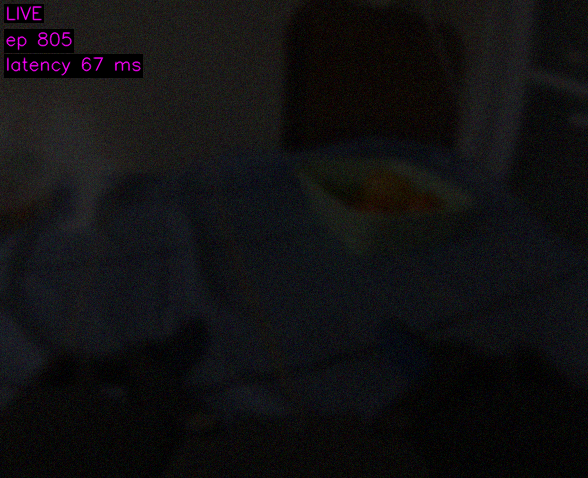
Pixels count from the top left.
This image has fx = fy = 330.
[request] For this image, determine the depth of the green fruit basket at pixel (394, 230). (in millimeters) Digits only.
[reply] 292
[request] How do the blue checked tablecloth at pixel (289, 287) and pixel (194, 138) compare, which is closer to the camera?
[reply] blue checked tablecloth at pixel (289, 287)
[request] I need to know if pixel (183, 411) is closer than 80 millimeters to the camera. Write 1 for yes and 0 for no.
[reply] 1
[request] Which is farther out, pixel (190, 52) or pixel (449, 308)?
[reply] pixel (190, 52)
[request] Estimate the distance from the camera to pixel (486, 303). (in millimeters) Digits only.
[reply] 257
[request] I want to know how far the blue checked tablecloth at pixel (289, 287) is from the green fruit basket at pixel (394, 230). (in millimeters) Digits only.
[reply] 110
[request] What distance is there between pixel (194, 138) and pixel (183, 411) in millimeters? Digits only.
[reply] 504
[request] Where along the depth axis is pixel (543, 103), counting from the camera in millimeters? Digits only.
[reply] 442
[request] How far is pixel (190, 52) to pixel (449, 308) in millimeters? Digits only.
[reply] 484
